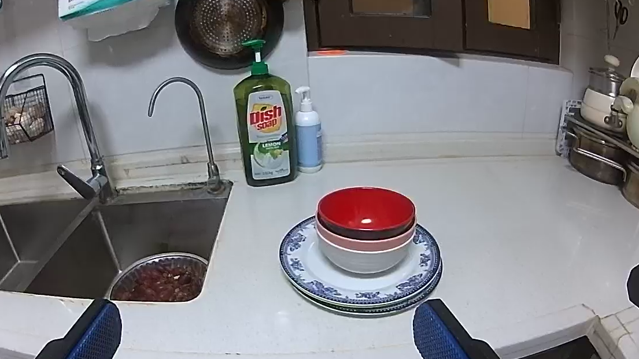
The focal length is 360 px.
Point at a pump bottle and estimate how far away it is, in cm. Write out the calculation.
Position in the image: (307, 132)
Endpoints: (306, 86), (311, 172)
Size in the image = √((311 - 306)² + (172 - 86)²) = 86 px
True size ≈ 18.3 cm
Distance from the camera = focal length · true size / size in the image = 360 · 18.3 / 86 = 76.6 cm
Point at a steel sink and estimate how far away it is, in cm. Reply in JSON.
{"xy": [63, 236], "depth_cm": 63.5}
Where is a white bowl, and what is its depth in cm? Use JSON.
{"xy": [364, 256], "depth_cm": 38.2}
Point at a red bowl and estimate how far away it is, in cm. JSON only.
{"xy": [365, 213], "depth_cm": 45.2}
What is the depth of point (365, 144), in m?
0.78
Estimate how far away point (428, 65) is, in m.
0.70
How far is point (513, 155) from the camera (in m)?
0.76
